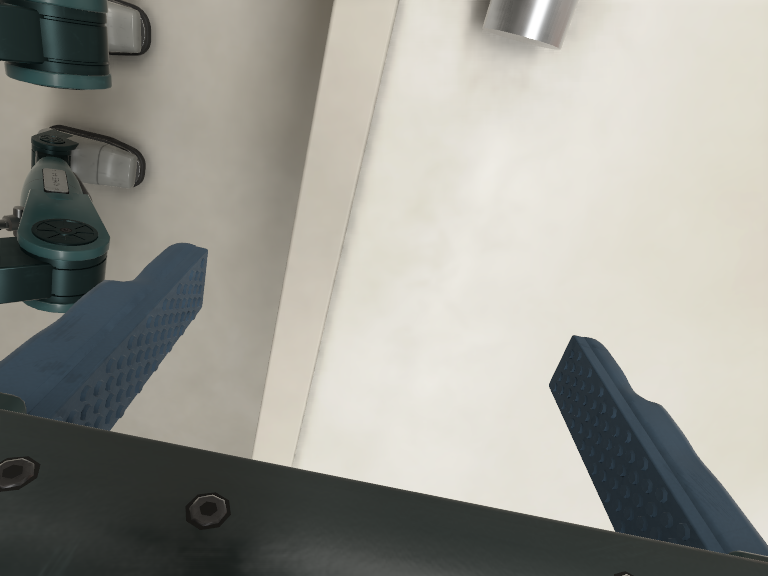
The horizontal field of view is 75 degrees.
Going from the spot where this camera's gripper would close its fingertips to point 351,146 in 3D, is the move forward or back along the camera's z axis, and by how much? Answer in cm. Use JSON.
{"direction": "forward", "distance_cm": 11.0}

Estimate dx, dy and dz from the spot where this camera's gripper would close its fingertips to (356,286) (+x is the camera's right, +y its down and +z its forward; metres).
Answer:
(-0.018, -0.011, 0.151)

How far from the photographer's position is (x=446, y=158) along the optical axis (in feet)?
0.882

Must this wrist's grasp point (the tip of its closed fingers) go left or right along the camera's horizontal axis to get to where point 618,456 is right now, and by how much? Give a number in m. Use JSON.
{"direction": "right", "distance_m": 0.053}

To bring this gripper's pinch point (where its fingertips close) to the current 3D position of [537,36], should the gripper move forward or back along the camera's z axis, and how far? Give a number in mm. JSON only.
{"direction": "forward", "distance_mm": 55}

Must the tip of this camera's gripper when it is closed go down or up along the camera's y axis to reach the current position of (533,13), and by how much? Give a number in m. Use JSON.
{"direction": "up", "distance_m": 0.121}

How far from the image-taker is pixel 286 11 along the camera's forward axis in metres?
0.928

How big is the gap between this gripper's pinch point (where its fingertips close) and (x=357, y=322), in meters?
0.163

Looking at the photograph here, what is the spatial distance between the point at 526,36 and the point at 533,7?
11mm

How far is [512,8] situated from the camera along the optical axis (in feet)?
0.676

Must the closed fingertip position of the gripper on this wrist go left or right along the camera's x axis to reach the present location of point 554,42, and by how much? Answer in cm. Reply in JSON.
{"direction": "right", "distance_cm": 7.1}

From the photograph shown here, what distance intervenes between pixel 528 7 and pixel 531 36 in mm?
11

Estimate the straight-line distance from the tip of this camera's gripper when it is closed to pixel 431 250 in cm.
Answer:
14.5

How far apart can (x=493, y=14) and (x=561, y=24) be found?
0.028 meters

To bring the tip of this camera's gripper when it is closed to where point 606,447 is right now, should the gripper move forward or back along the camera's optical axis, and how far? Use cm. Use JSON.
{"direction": "back", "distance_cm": 3.1}

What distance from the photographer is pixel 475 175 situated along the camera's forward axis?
10.73 inches

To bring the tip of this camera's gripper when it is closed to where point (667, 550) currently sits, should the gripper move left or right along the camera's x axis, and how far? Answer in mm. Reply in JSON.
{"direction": "right", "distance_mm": 36}

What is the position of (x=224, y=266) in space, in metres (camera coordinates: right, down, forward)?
(-0.366, -0.049, 1.153)

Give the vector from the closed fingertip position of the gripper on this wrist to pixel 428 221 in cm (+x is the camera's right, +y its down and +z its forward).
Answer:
(2.4, -4.8, 13.2)

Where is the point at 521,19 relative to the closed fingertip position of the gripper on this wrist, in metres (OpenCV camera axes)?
(0.055, -0.120, 0.053)
